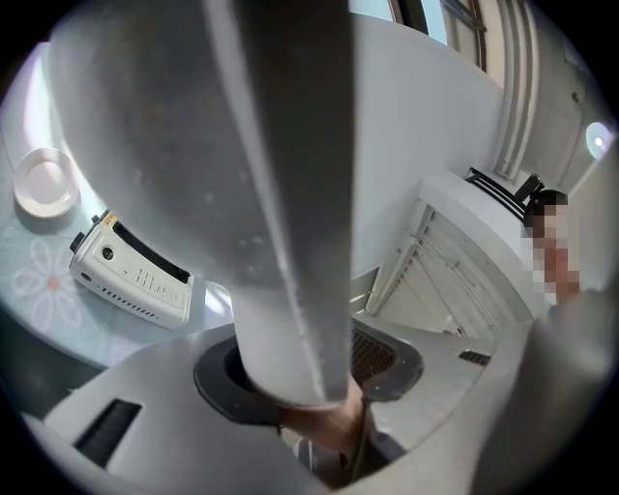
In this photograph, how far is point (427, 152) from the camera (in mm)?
895

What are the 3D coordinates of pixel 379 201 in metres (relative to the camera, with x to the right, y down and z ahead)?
(0.569, -0.368, 1.113)

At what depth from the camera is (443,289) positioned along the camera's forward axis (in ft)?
5.362

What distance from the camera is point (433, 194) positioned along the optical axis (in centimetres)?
110.2

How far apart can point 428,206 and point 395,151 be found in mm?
840

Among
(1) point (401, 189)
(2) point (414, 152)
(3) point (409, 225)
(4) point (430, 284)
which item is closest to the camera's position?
(2) point (414, 152)

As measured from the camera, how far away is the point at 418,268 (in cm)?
203.3

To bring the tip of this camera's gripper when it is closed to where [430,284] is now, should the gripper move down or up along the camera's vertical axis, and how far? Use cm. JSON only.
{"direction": "down", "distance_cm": 55.6}

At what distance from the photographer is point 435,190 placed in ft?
3.484

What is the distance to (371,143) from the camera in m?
0.748

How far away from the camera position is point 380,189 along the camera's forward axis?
102.9 cm

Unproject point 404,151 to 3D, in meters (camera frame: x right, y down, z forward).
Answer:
(0.684, -0.690, 0.843)

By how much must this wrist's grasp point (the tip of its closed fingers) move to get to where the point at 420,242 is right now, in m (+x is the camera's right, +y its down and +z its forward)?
(1.512, -0.106, 1.639)

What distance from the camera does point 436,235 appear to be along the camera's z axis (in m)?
1.481

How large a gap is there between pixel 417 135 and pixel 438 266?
1.701 m

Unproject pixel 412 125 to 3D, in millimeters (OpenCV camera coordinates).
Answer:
(700, -833, 707)

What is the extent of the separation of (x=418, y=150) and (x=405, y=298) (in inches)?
108.22

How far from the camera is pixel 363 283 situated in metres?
2.756

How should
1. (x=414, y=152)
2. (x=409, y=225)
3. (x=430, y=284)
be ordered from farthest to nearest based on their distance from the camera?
(x=430, y=284) > (x=409, y=225) > (x=414, y=152)

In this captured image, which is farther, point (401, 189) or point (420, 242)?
point (420, 242)

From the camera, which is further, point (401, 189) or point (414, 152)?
point (401, 189)

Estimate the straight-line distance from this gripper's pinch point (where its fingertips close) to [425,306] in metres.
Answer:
3.010

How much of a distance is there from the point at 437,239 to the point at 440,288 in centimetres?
80.6

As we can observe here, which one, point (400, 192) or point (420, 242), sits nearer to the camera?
point (400, 192)

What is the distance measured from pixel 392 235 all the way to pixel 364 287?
1.730 m

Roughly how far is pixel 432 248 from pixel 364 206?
1.374 metres
